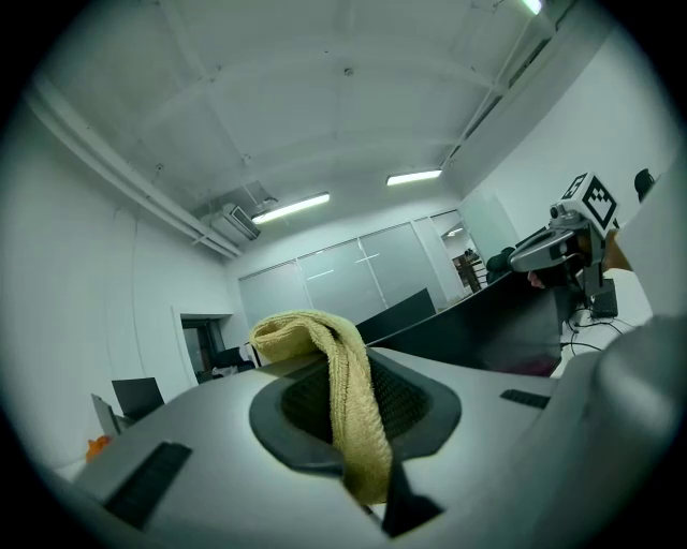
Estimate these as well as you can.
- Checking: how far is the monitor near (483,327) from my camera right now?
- 0.25 meters.
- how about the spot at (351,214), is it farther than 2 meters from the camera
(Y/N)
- Y.
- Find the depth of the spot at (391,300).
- 2.75 meters.
